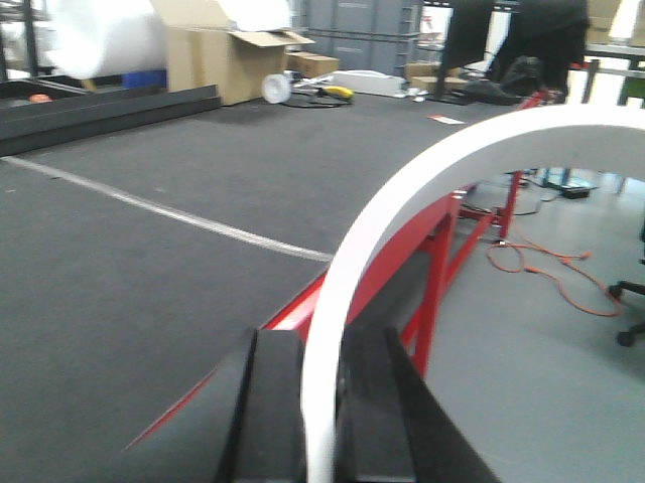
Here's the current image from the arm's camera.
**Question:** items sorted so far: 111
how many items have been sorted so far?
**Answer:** 111 items

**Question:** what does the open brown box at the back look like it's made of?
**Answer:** cardboard

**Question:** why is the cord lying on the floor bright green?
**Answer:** the cord on the floor is actually orange, not green.

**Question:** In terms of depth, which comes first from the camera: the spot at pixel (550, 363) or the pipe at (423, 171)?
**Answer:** the pipe at (423, 171)

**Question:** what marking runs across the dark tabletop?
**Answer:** a long pale stripe

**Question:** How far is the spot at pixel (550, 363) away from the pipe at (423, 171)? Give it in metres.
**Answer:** 2.58 m

